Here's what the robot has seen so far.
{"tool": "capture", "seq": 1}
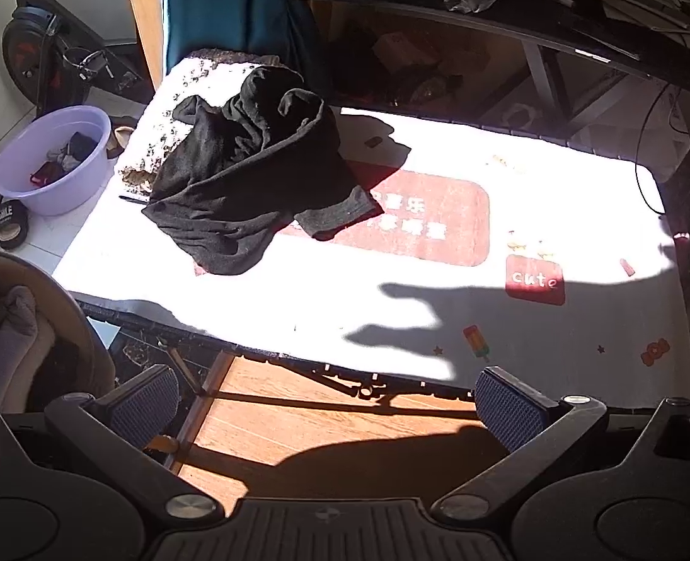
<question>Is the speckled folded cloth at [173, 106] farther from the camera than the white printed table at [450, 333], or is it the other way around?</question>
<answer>speckled folded cloth</answer>
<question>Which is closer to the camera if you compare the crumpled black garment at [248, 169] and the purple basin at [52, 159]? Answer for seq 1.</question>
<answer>crumpled black garment</answer>
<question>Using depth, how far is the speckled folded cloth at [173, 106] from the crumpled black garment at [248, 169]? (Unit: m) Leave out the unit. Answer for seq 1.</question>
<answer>0.196</answer>
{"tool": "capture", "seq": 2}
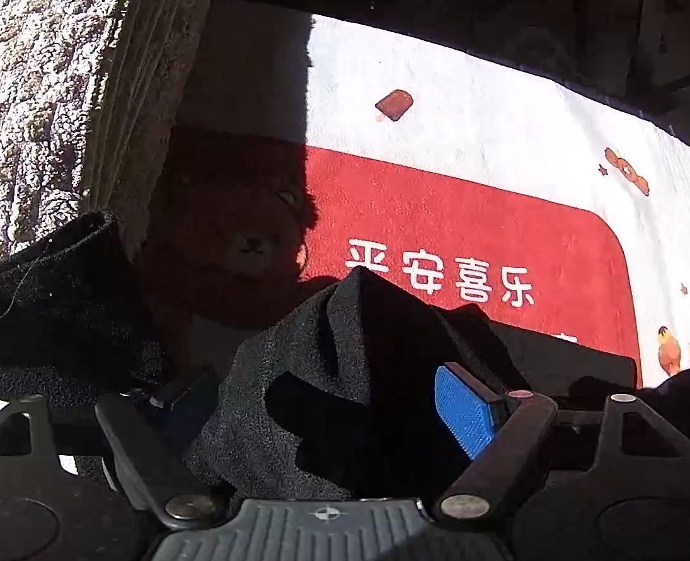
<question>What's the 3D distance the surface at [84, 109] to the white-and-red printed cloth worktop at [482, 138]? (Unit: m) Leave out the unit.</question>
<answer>0.277</answer>
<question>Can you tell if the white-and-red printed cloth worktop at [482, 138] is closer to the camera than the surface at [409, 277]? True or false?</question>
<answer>false</answer>
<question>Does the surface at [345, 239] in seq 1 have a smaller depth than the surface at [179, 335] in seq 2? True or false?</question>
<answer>false</answer>
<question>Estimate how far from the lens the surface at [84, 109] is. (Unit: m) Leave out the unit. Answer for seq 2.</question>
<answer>0.184</answer>
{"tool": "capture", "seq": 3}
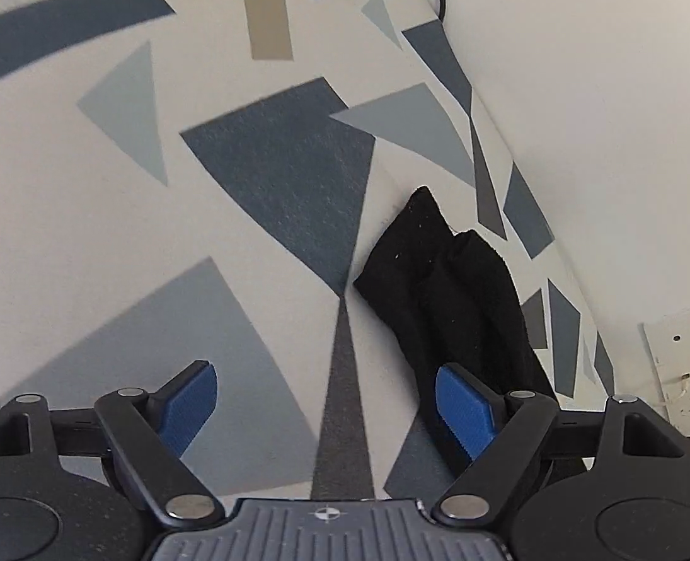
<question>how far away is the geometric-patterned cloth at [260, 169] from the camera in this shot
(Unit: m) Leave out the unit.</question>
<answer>0.228</answer>
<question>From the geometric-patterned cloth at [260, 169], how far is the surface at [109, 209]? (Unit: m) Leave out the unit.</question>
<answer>0.086</answer>
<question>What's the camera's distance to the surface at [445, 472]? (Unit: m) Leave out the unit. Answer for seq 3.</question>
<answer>0.254</answer>
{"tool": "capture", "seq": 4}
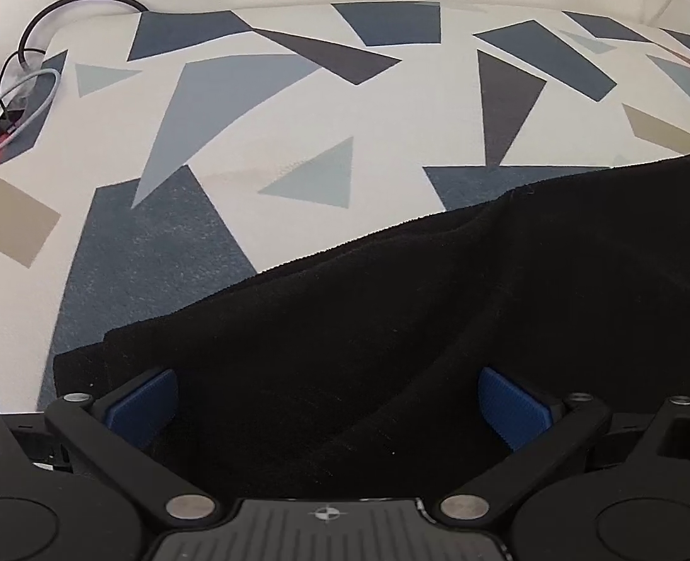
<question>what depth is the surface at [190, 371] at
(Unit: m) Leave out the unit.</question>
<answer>0.142</answer>
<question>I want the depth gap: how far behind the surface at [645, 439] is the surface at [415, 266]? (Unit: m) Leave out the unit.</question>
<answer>0.085</answer>
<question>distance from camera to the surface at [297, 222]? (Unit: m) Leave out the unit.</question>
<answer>0.207</answer>
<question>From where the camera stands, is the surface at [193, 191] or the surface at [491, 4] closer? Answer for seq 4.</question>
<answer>surface at [193, 191]</answer>
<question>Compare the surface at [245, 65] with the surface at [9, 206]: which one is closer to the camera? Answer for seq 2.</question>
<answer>surface at [9, 206]</answer>
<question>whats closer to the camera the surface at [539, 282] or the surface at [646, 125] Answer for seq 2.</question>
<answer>surface at [539, 282]</answer>
